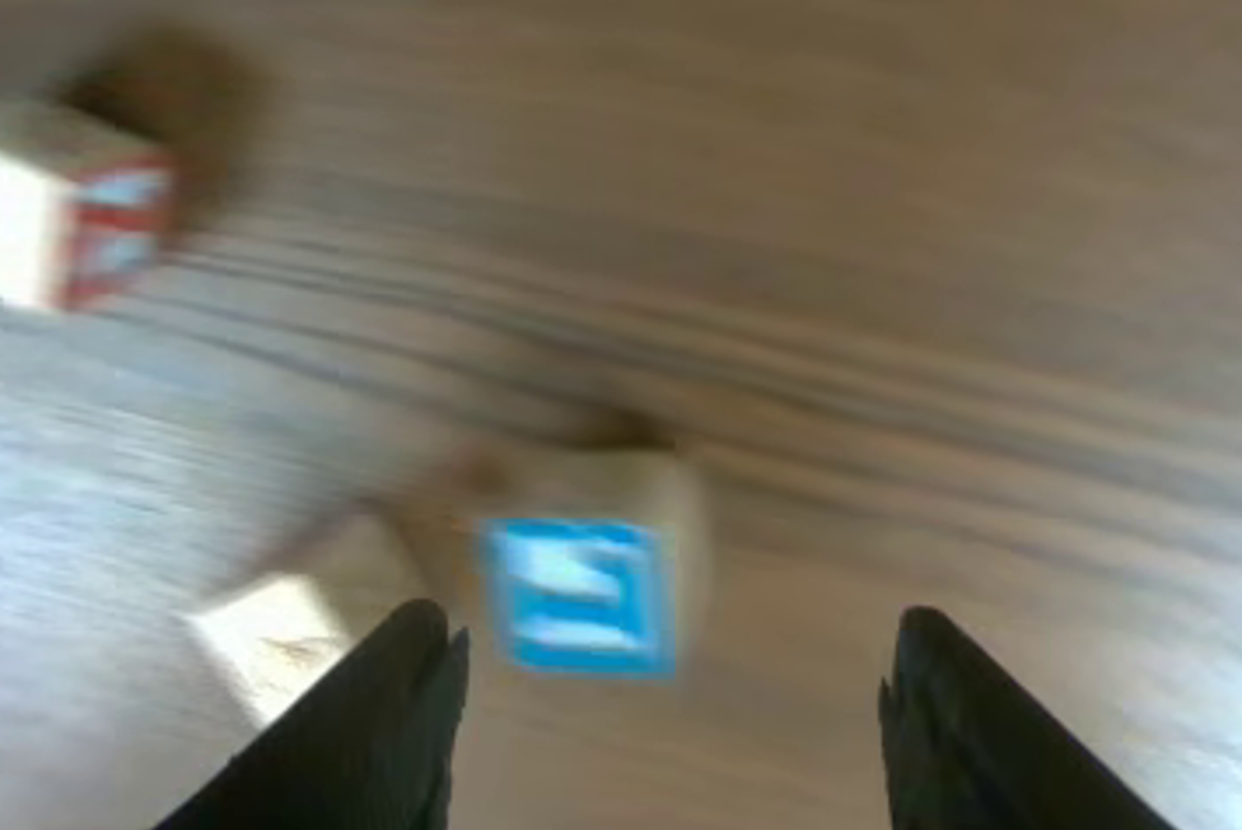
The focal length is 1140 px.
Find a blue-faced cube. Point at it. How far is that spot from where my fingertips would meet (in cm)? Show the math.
Where the fingertips would meet: at (662, 665), depth ≈ 9.5 cm
Blue-faced cube: at (593, 548), depth ≈ 19.6 cm
Forward = object depth - fingertip depth = 19.6 - 9.5 = 10.1 cm
Right of the fingertips ≈ -1.2 cm
Down from the fingertips ≈ 1.7 cm
Total distance = √(forward² + right² + down²) = √(10.1² + (-1.2)² + 1.7²) = 10.3 cm
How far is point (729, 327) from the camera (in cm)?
21.7
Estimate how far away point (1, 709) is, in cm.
29.1
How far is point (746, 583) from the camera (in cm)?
22.9
